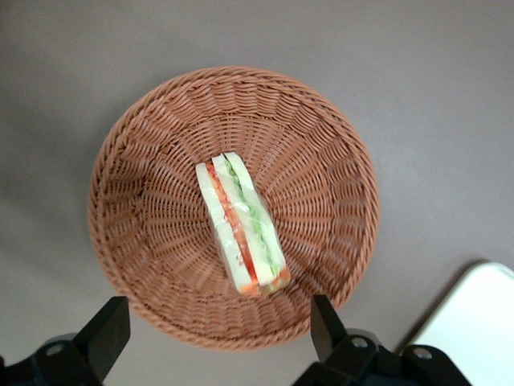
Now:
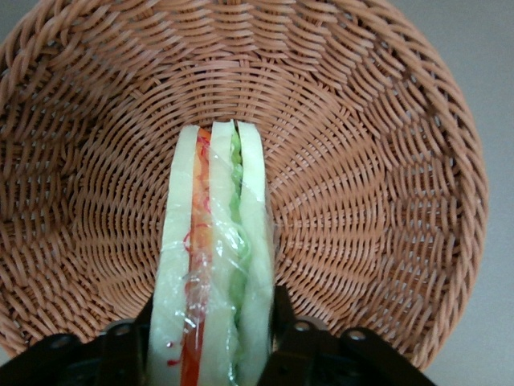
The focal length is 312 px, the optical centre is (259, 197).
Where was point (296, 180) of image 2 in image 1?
[267, 174]
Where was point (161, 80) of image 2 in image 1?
[174, 144]
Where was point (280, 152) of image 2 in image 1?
[252, 162]
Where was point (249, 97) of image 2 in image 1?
[225, 137]
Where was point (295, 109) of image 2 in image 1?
[253, 135]
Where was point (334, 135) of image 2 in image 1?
[279, 142]
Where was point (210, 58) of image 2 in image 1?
[197, 123]
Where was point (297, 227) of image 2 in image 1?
[276, 200]
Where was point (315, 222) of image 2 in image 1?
[285, 195]
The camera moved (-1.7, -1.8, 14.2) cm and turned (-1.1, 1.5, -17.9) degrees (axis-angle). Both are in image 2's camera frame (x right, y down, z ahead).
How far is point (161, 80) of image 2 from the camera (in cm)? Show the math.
In image 1: (174, 144)
Lens distortion: small
Corrected for the turn = (174, 144) rotated by (1.1, -1.5, 17.9) degrees = (187, 112)
Parallax in y = 112 - 80 = 32 px
Pixels from centre = 112 - 197 = -85 px
Depth = (focal length × move down - pixels from centre × move ahead) / parallax = (312 × (-1.8) - (-85) × 14.2) / 32 = (-561.6 - (-1207)) / 32 = 645.4 / 32 = 20.2 cm
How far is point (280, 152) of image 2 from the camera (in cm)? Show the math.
In image 1: (252, 162)
Lens distortion: small
Corrected for the turn = (252, 162) rotated by (1.1, -1.5, 17.9) degrees = (256, 154)
Parallax in x = 256 - 280 = -24 px
Pixels from centre = 256 - 259 = -3 px
Depth = (focal length × move right - pixels from centre × move ahead) / parallax = (312 × (-1.7) - (-3) × 14.2) / (-24) = (-530.4 - (-42.6)) / (-24) = -487.8 / (-24) = 20.3 cm
